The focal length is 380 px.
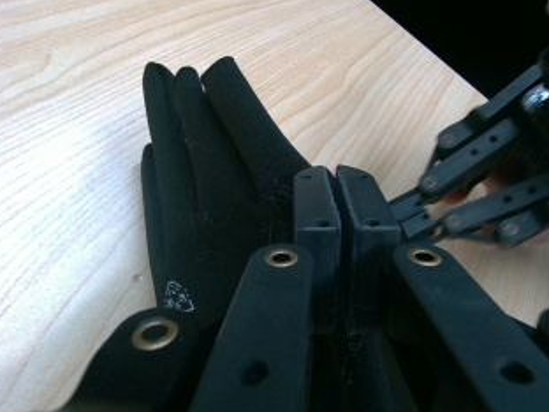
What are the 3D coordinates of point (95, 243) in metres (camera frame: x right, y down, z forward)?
(-0.076, 0.016, 0.170)

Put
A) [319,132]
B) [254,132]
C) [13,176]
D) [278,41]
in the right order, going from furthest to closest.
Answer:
[278,41] → [319,132] → [13,176] → [254,132]

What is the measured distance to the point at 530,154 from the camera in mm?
163

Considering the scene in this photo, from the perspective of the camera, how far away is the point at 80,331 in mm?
151

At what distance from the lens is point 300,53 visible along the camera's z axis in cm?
28.8

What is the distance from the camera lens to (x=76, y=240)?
0.168 meters

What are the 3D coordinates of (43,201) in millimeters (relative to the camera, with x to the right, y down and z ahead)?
(-99, -2, 171)

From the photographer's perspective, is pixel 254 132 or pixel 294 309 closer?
pixel 294 309

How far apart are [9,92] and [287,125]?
0.145m

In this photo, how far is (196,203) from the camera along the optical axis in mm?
161

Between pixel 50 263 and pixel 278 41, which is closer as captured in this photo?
pixel 50 263

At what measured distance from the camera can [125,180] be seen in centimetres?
18.9

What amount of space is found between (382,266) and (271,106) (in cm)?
18.4

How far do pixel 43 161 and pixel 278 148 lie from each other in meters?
0.114

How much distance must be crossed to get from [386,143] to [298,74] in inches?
3.18

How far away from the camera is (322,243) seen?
8.3 cm

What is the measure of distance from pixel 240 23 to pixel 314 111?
87 mm

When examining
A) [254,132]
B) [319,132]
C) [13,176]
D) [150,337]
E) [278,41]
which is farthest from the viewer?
[278,41]

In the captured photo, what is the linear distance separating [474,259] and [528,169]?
0.093m

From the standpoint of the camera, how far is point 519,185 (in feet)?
0.496

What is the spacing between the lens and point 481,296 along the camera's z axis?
6.1 cm

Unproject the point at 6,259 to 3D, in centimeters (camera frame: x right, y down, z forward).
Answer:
(-10.3, 2.1, 15.6)

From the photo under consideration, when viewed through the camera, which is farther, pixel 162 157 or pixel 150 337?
pixel 162 157
